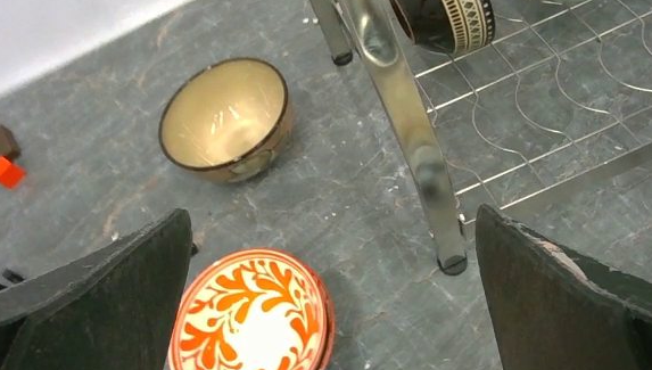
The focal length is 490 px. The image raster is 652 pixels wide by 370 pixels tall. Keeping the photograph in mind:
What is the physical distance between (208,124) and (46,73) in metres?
0.346

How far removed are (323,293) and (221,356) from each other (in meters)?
0.095

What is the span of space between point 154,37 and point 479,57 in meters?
0.429

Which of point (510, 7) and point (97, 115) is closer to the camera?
point (510, 7)

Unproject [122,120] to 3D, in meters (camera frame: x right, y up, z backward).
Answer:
(-0.244, 0.078, -0.591)

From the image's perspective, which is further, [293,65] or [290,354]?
[293,65]

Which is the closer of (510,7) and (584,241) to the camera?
(584,241)

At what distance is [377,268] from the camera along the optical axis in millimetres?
408

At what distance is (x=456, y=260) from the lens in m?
0.378

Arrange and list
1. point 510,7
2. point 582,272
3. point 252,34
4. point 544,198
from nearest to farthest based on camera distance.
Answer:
point 582,272 < point 544,198 < point 510,7 < point 252,34

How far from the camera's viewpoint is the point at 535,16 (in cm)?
48.9

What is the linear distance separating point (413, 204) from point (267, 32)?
0.989 feet

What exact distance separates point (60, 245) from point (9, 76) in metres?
0.326

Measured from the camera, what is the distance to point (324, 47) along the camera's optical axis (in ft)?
1.819

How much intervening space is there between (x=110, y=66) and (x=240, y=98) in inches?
10.24

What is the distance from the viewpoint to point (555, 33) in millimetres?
471

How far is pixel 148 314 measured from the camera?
0.383 ft

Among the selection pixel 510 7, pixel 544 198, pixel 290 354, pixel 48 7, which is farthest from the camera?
pixel 48 7

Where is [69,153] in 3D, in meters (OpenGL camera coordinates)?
(-0.304, 0.038, -0.588)

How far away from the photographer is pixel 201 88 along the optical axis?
49.4 centimetres

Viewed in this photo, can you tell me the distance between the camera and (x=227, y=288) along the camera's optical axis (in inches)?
15.11

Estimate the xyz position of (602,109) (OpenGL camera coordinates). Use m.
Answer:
(0.241, 0.065, -0.418)

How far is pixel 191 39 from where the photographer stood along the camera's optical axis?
63.1 centimetres
